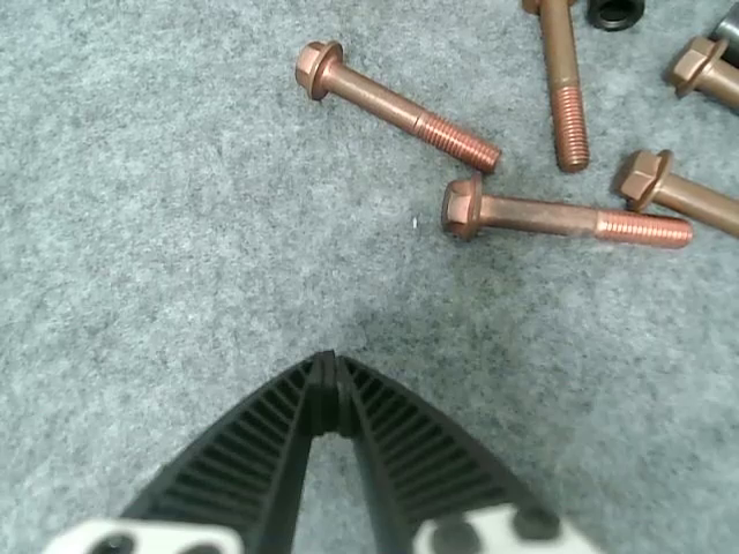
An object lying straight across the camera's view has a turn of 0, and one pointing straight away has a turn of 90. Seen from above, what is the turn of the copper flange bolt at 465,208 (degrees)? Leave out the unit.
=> 2
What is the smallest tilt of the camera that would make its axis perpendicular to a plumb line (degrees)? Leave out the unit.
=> 73
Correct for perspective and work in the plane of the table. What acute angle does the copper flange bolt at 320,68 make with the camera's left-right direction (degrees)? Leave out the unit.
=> 26
